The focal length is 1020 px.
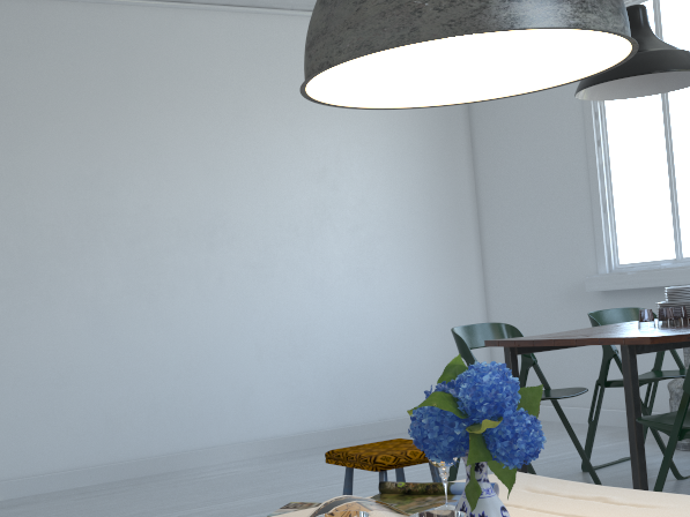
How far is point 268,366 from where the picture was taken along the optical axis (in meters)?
8.32

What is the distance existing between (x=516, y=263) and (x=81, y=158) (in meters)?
3.91

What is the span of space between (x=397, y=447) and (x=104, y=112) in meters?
4.43

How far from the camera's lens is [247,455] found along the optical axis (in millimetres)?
8123

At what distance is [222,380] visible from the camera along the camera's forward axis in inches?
319

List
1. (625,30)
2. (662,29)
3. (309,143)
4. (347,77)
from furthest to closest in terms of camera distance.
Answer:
(309,143) > (662,29) > (347,77) > (625,30)

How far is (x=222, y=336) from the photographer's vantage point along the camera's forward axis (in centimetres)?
813

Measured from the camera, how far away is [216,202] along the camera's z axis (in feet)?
26.9

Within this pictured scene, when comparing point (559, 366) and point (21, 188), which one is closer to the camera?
point (21, 188)

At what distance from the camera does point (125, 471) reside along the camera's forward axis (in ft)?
24.9

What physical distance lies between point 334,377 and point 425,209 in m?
1.79

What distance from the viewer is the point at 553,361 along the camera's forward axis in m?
8.87

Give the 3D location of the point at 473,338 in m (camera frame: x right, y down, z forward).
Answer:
(0.74, 0.47, 5.98)

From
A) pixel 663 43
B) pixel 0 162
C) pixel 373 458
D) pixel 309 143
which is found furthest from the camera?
pixel 309 143

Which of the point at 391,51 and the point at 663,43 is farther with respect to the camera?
the point at 663,43

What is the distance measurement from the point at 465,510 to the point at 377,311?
7.12 meters

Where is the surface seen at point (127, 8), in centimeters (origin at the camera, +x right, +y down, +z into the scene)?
(-168, -193, 793)

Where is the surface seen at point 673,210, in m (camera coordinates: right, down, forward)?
(2.43, -0.35, 7.80)

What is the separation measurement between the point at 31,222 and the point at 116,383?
136 centimetres

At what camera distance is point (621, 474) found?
20.4 feet

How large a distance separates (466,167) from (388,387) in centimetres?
219

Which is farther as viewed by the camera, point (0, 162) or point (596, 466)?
point (0, 162)

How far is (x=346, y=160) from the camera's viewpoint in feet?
29.2
